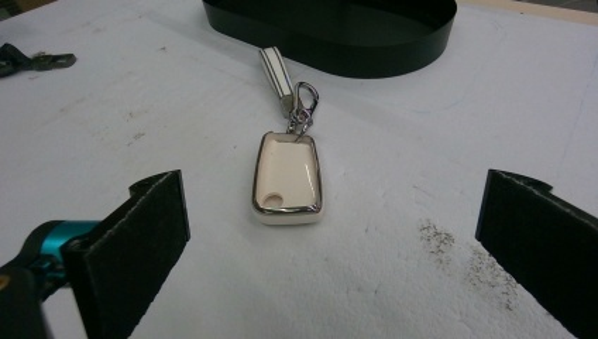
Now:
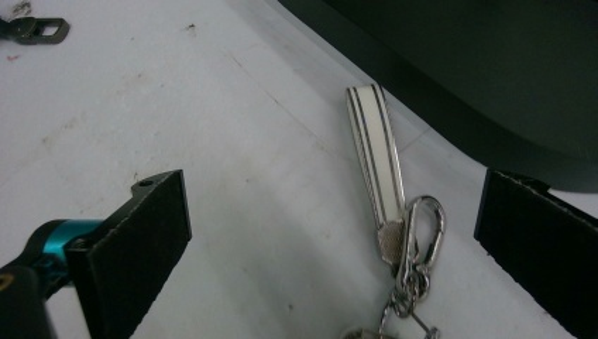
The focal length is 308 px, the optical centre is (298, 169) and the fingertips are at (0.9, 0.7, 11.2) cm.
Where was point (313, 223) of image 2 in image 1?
[245, 112]
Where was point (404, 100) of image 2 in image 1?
[294, 58]
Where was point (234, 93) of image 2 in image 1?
[194, 71]
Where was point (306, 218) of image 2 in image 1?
[241, 110]
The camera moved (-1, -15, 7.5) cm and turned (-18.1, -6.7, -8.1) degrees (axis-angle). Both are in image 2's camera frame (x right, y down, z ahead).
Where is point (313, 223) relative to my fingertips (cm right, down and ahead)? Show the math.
Match in image 1: (245, 112)
Lens distortion: small
With the camera's turn undone = (245, 112) rotated by (18.1, 6.7, 8.1) degrees = (294, -3)
Parallax in y = -3 − 223 = -226 px
Pixels from centre = -3 − 169 = -172 px
Depth = (focal length × move down − pixels from centre × move ahead) / parallax = (308 × (-15) − (-172) × 7.5) / (-226) = (-4620 − (-1290)) / (-226) = -3330 / (-226) = 14.7 cm
Right of the camera = (x − centre x) × depth / focal length = (313 − 298) × 14.7 / 308 = 0.7 cm
Down from the camera = (y − centre y) × depth / focal length = (223 − 169) × 14.7 / 308 = 2.6 cm
From the fingertips = (right, down, depth) − fingertips = (0.7, 2.6, 14.7) − (0.9, 0.7, 11.2) = (-0.2, 1.9, 3.5) cm
Between the fingers? no
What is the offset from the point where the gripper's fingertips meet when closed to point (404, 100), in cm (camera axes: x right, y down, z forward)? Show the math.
Match in image 1: (294, 58)
Lens distortion: small
With the camera's turn undone = (294, 58) rotated by (18.1, 6.7, 8.1) degrees = (360, -69)
Parallax in y = -69 − 100 = -169 px
Pixels from centre = -69 − 169 = -238 px
Depth = (focal length × move down − pixels from centre × move ahead) / parallax = (308 × (-15) − (-238) × 7.5) / (-169) = (-4620 − (-1785)) / (-169) = -2835 / (-169) = 16.8 cm
Right of the camera = (x − centre x) × depth / focal length = (404 − 298) × 16.8 / 308 = 5.8 cm
Down from the camera = (y − centre y) × depth / focal length = (100 − 169) × 16.8 / 308 = -3.8 cm
From the fingertips = (right, down, depth) − fingertips = (5.8, -3.8, 16.8) − (0.9, 0.7, 11.2) = (4.9, -4.5, 5.6) cm
Between the fingers? no
